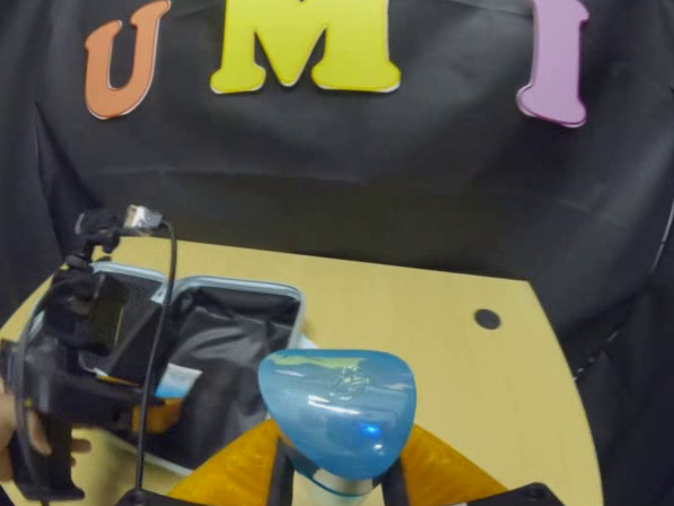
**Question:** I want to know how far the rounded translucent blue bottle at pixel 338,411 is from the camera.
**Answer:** Around 0.093 metres

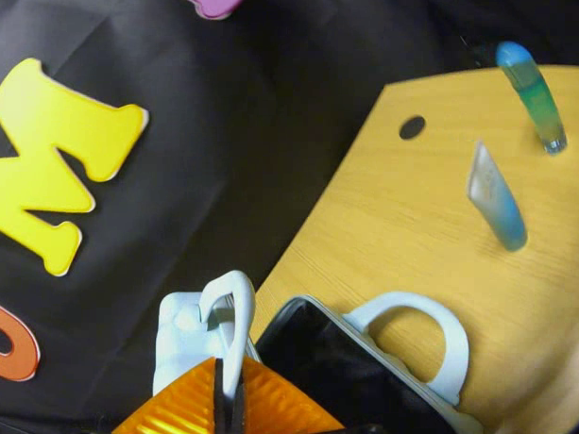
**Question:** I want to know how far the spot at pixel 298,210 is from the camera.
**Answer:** Around 0.518 metres

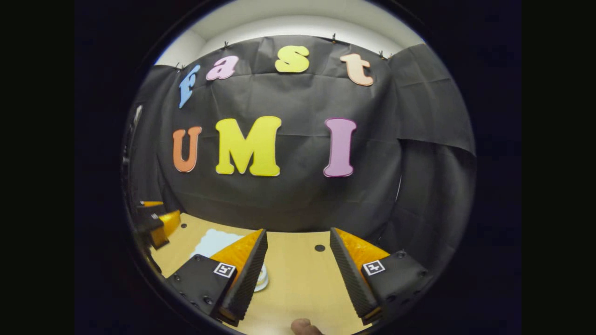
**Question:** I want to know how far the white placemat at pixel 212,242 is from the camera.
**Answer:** Around 0.665 metres

